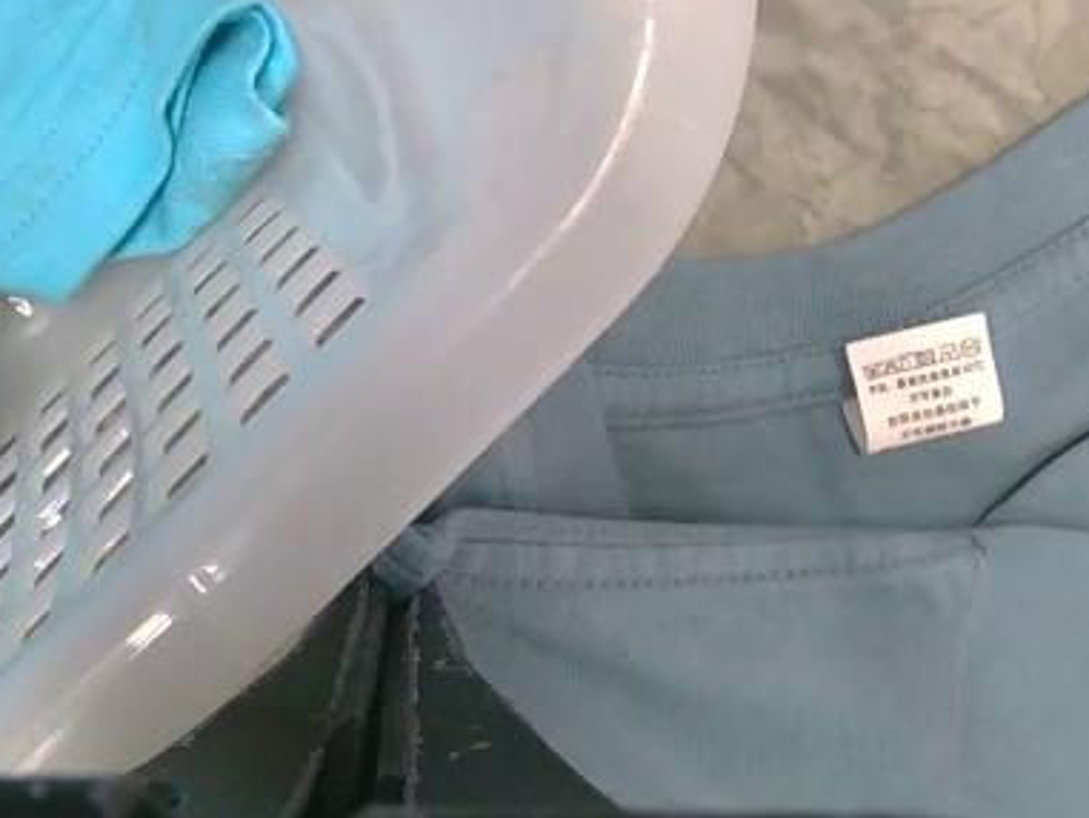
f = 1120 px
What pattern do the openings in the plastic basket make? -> They are short, narrow slots arranged in neat parallel rows.
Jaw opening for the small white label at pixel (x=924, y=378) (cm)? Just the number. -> 2.9
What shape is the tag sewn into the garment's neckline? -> Rectangular
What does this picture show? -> A pale translucent plastic basket holding a bright turquoise cloth sits next to a grey-blue garment with a white care tag, partly over a beige wrinkled-looking surface.
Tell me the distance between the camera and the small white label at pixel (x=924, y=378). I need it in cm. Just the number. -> 20.5
